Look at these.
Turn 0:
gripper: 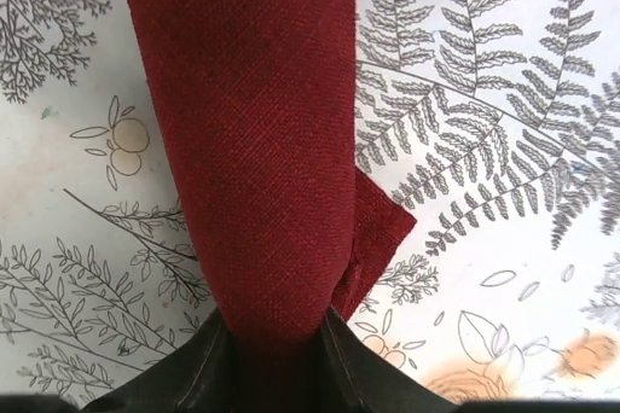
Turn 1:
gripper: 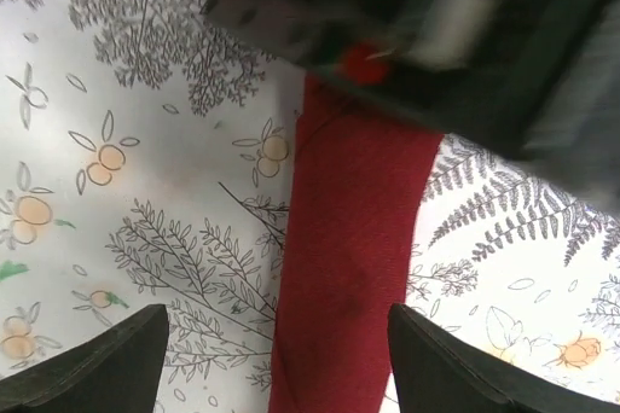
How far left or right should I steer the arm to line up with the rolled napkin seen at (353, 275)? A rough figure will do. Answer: 1 in to the right
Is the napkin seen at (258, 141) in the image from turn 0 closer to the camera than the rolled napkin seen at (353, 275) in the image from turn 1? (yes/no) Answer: yes
